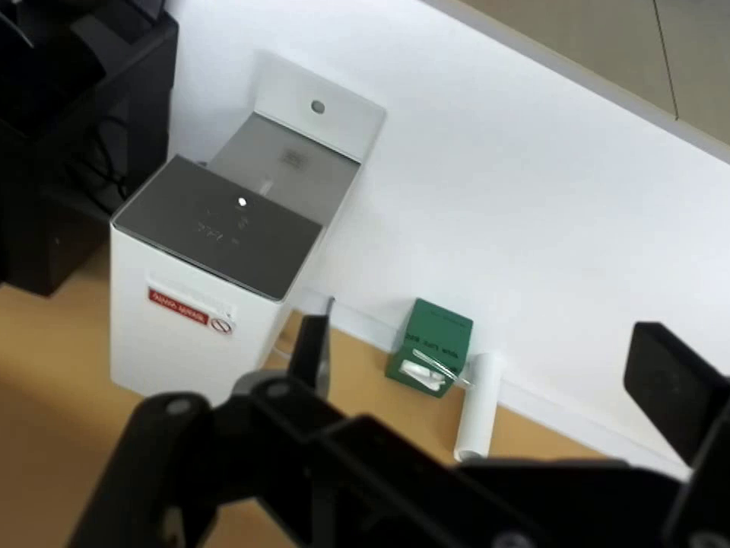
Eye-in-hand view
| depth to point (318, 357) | 0.131 m |
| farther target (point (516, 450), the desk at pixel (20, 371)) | Point (516, 450) |
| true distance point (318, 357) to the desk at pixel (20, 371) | 0.913 m |
